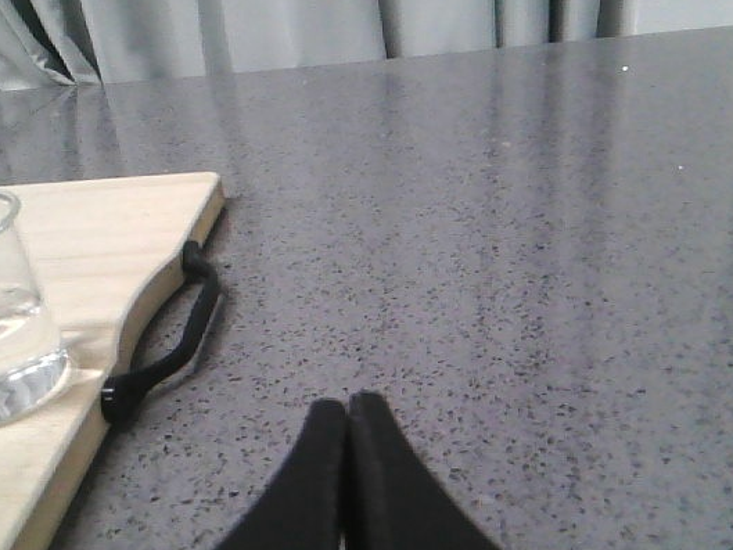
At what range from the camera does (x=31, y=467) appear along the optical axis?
191 millimetres

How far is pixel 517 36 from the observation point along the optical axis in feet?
2.204

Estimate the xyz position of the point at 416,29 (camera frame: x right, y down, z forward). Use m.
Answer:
(0.050, -0.244, 0.674)

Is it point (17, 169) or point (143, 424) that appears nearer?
point (143, 424)

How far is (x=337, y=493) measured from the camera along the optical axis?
84 millimetres

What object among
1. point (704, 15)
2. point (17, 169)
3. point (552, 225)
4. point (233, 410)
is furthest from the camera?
point (704, 15)

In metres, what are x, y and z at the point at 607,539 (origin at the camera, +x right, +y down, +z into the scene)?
(0.062, 0.068, 0.178)

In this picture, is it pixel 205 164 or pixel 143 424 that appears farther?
pixel 205 164

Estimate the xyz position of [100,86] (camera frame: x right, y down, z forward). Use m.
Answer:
(-0.266, -0.188, 0.674)

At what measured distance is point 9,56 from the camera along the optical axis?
674 mm

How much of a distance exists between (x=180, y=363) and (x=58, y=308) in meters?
0.062

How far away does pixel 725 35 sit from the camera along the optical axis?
63.3 centimetres

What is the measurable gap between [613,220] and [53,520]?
0.266m

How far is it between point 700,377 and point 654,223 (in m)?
0.116

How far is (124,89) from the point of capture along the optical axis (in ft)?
2.165

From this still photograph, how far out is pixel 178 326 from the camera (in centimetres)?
28.1

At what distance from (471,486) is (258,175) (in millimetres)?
278

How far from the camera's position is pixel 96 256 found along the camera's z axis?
0.998ft

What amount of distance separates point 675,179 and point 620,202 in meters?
0.043

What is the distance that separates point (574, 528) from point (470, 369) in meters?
0.071

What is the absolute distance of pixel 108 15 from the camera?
656 mm

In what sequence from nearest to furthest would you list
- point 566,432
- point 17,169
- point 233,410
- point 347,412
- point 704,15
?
1. point 347,412
2. point 566,432
3. point 233,410
4. point 17,169
5. point 704,15

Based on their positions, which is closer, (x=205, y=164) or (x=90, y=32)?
(x=205, y=164)
